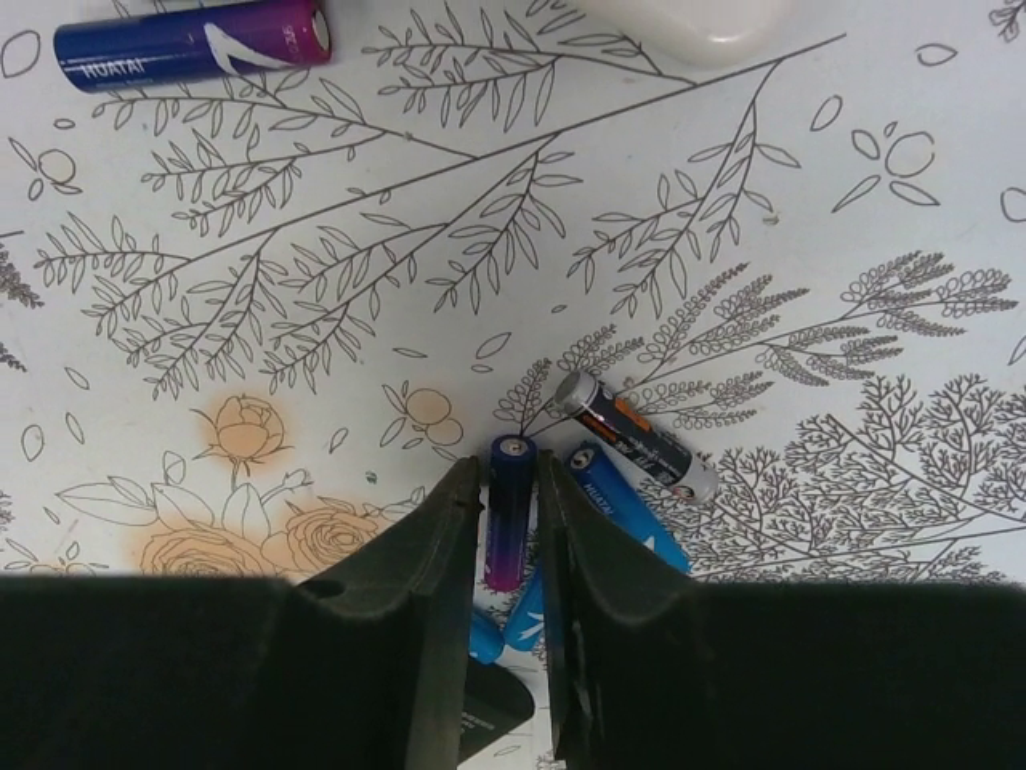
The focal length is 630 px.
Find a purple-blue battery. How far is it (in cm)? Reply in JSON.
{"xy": [247, 39], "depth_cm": 9.8}
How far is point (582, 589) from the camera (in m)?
0.076
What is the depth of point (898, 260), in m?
0.121
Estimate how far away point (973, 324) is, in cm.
12.7
